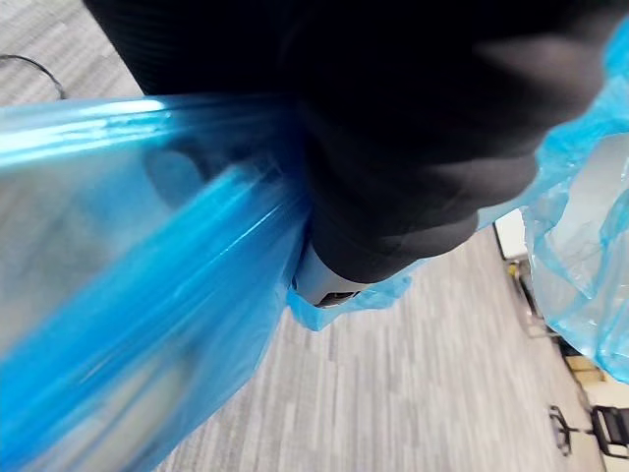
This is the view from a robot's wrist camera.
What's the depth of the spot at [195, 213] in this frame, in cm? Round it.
It's about 6 cm away.

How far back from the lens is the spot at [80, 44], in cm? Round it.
The spot at [80, 44] sits about 68 cm away.

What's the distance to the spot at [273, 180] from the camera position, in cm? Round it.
About 7 cm from the camera.

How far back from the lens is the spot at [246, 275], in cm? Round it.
Somewhere near 7 cm.

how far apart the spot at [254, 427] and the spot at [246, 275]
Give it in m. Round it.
About 0.80 m apart.

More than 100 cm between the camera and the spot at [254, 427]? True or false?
false

